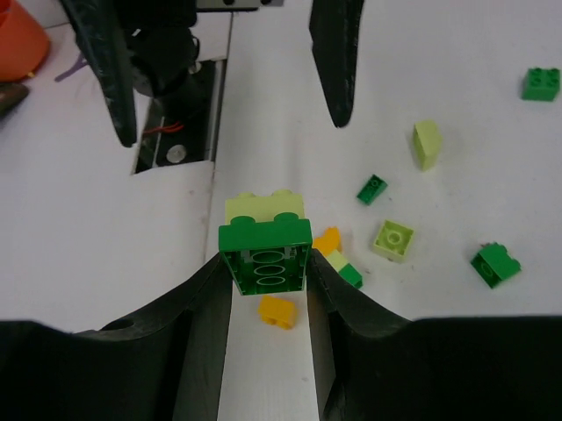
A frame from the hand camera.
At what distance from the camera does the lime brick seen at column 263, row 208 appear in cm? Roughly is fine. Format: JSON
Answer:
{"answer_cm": 14}
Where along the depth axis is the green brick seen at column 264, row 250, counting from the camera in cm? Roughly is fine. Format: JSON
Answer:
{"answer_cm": 12}
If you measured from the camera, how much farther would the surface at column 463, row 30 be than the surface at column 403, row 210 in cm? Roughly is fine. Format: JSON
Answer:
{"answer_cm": 10}
